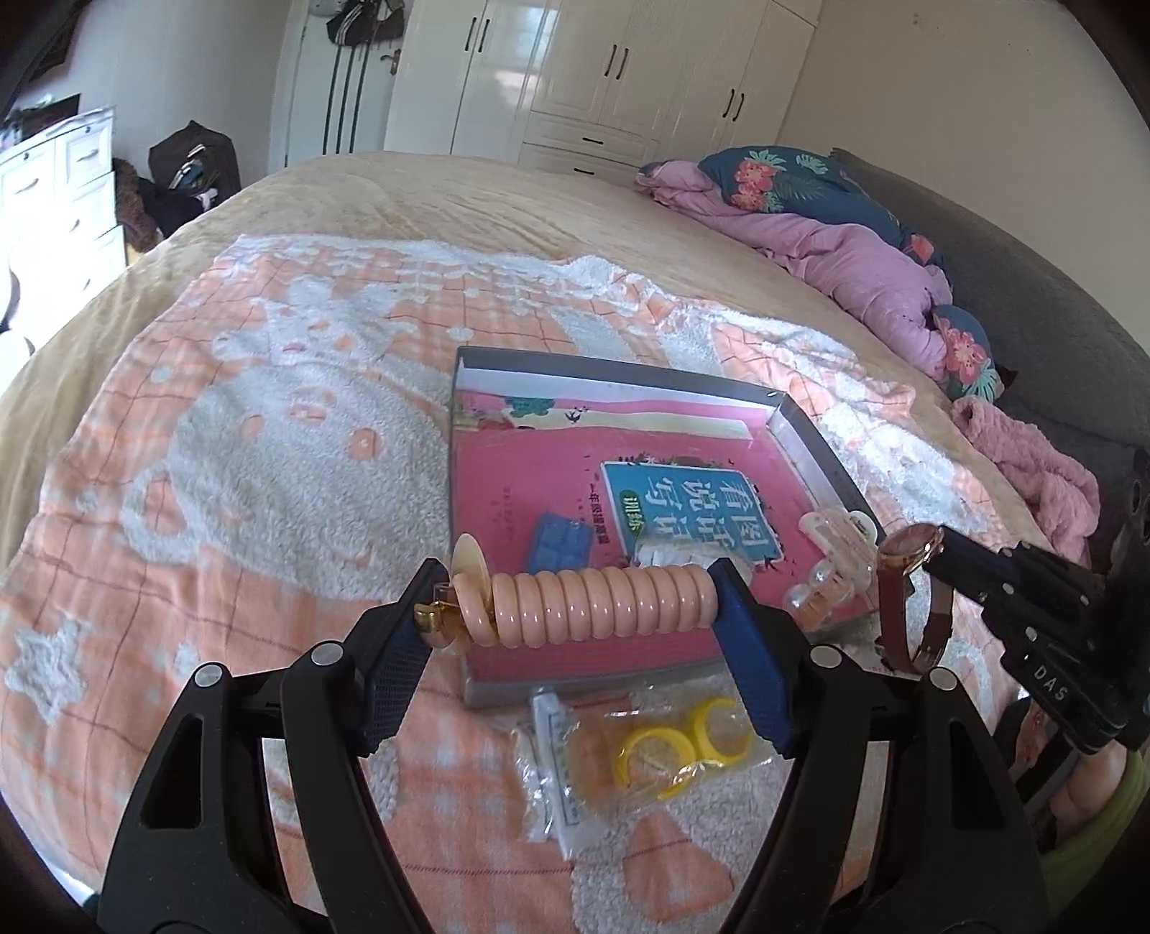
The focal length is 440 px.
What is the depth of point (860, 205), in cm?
100.2
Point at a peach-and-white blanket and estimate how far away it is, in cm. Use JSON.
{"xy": [252, 432], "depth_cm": 23.7}
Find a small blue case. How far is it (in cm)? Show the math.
Position in the image: (561, 543)
Endpoints: (532, 541), (590, 553)
Apparent size = sqrt((590 - 532)^2 + (553 - 541)^2) = 59 px
Actual size ≈ 2.9 cm
Distance from the camera = focal length * actual size / apparent size = 440 * 2.9 / 59 = 21.6 cm
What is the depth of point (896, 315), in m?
0.867
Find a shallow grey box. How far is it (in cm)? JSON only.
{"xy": [626, 374], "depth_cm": 34.3}
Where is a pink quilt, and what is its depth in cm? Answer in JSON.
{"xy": [849, 266], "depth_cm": 96.8}
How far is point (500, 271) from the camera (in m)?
0.509
